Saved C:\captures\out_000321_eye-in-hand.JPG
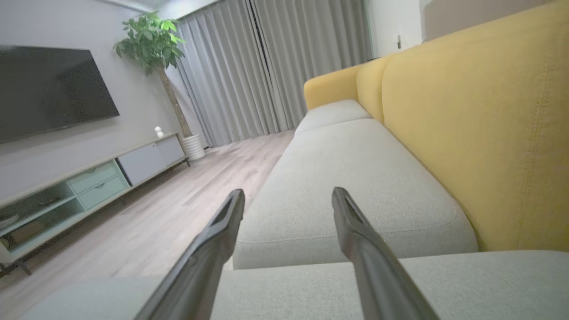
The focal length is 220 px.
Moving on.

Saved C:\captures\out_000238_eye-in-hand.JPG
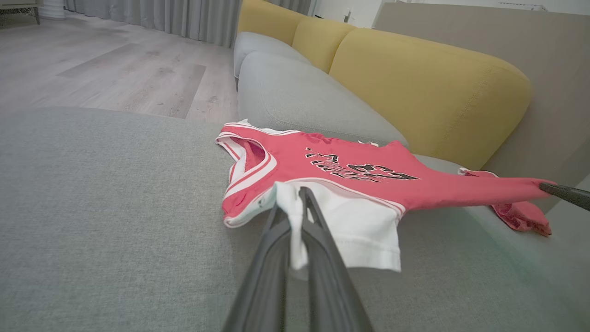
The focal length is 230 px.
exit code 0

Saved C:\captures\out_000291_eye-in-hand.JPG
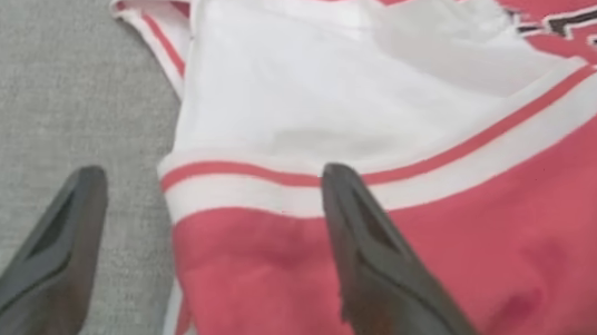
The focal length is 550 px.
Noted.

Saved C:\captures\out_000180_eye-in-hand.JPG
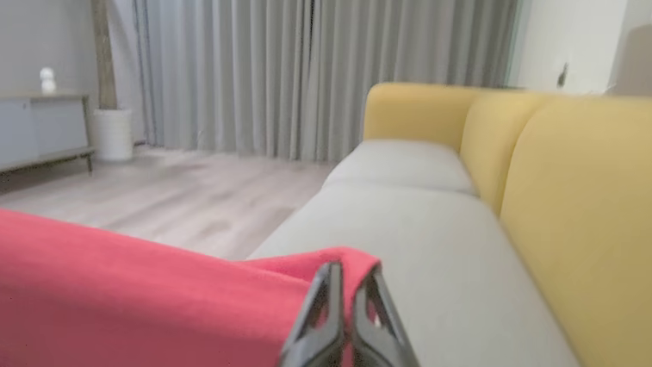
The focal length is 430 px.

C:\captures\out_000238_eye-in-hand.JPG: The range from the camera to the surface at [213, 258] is 0.20 m.
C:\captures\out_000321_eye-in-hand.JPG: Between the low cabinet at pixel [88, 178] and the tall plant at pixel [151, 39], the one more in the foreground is the low cabinet.
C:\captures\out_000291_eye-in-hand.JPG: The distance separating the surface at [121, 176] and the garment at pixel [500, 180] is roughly 0.10 m.
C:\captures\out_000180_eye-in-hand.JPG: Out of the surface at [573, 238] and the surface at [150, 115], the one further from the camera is the surface at [150, 115].
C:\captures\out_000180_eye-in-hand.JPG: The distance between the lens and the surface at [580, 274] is 0.64 m.
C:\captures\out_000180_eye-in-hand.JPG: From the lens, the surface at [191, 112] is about 3.74 m away.
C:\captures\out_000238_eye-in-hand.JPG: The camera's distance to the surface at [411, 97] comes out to 0.88 m.
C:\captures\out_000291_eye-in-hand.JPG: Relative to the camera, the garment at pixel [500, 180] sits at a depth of 0.16 m.
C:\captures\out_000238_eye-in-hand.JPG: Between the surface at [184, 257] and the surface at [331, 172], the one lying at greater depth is the surface at [331, 172].
